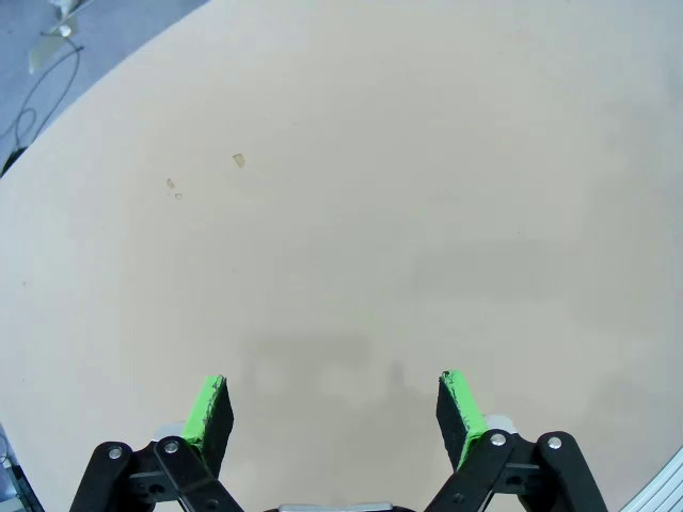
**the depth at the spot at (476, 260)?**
253 mm

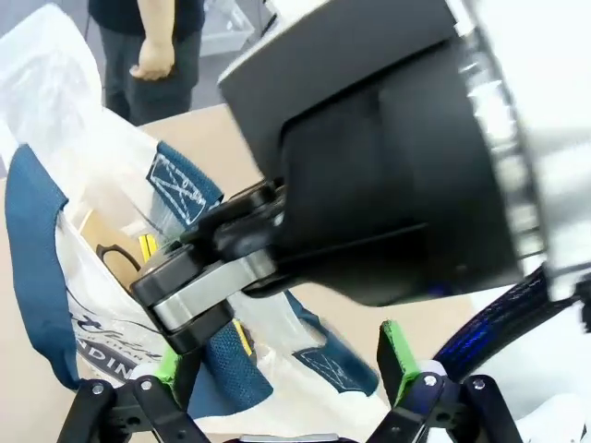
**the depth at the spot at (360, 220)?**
79 mm

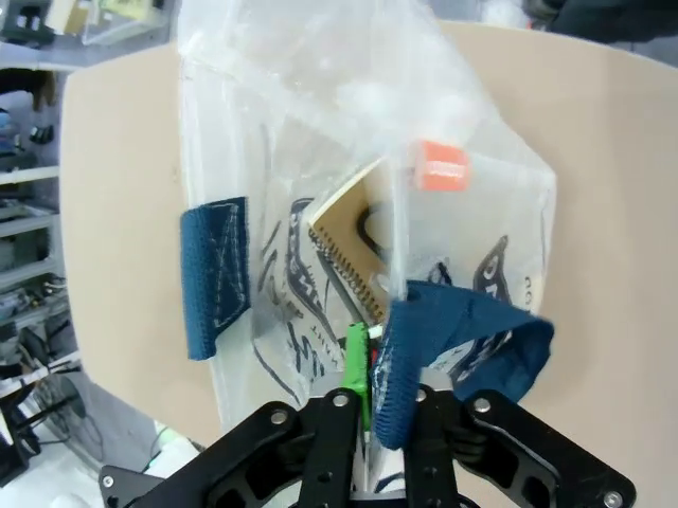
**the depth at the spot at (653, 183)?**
258 mm

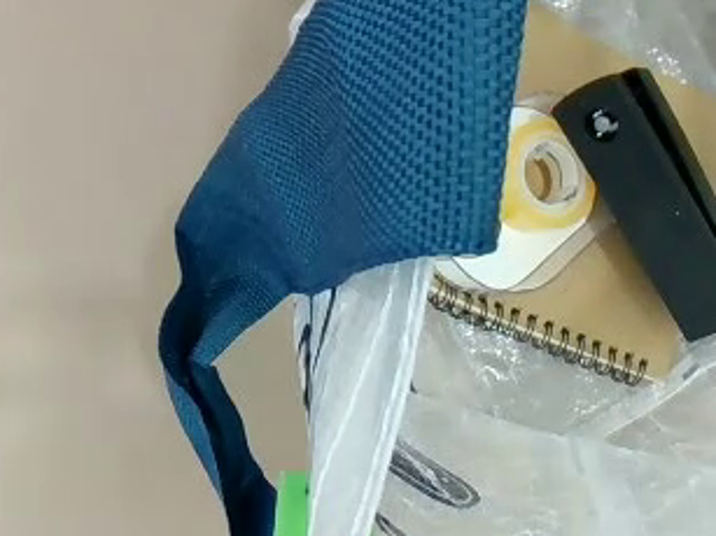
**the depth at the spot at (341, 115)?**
106 mm

